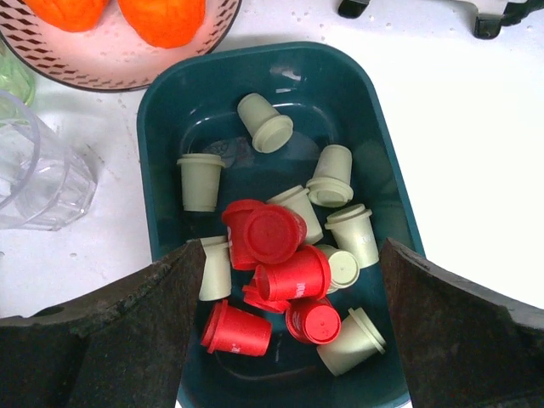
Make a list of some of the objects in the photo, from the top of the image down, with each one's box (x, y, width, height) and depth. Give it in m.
1. orange fruit: [118, 0, 88, 48]; 0.258 m
2. pink bowl: [0, 0, 241, 92]; 0.292 m
3. dark green plastic bin: [138, 42, 285, 366]; 0.274 m
4. green glass: [0, 42, 36, 63]; 0.271 m
5. clear plastic cup: [0, 90, 96, 140]; 0.203 m
6. beige plastic capsule: [237, 93, 56, 60]; 0.253 m
7. beige plastic capsule: [306, 144, 48, 64]; 0.246 m
8. beige plastic capsule: [177, 153, 48, 59]; 0.247 m
9. beige plastic capsule: [267, 185, 56, 60]; 0.241 m
10. beige plastic capsule: [325, 204, 54, 65]; 0.240 m
11. beige plastic capsule: [199, 235, 32, 66]; 0.234 m
12. beige plastic capsule: [316, 245, 44, 45]; 0.225 m
13. beige plastic capsule: [317, 308, 69, 69]; 0.225 m

